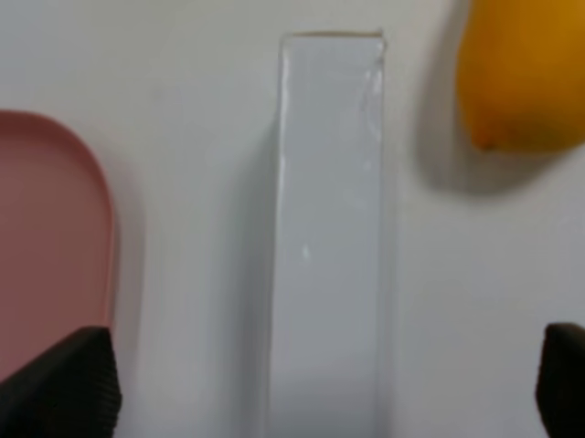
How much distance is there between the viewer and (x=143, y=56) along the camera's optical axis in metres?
0.268

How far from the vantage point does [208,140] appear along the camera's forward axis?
0.844ft

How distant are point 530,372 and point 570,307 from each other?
28 mm

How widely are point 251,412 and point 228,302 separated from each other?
0.157 ft

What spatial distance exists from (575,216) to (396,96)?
3.37 inches

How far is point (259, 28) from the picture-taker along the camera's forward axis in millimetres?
256

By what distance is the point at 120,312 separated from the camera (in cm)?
25.5

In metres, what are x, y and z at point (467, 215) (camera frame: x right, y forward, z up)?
(0.070, 0.224, 0.000)

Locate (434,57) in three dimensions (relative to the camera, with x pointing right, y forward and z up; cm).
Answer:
(6.1, 23.8, 6.8)

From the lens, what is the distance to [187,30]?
264 mm

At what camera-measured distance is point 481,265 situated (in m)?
0.216

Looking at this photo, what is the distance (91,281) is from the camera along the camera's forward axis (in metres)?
0.257

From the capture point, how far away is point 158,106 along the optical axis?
264 millimetres

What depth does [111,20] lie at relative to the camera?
0.894 feet

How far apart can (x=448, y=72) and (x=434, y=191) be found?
51 millimetres

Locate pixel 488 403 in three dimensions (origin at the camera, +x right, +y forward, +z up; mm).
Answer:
(74, 210, -70)

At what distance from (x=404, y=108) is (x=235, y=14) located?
0.090 meters

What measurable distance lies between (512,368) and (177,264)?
5.71 inches
